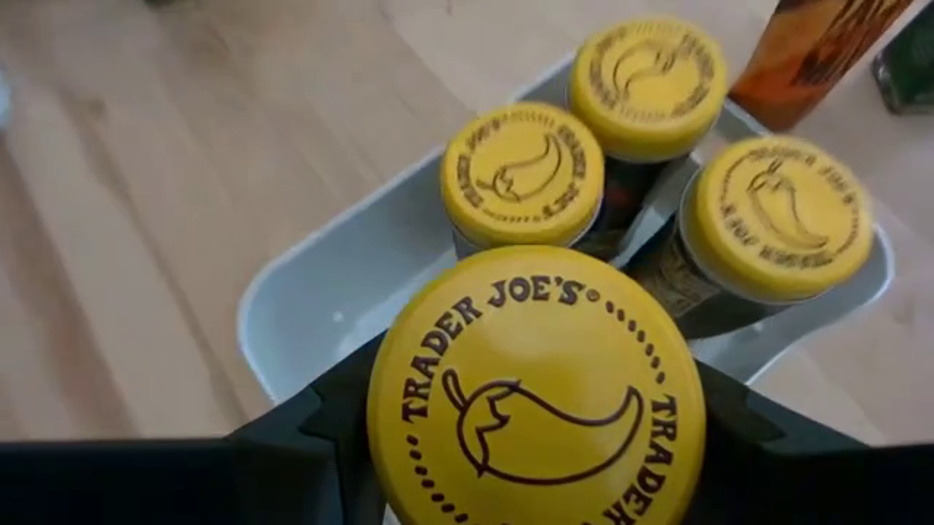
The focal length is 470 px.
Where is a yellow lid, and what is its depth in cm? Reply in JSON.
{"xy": [536, 401], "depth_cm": 6.5}
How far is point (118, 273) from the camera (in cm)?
25.4
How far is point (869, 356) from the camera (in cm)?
22.5
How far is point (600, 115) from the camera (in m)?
0.145
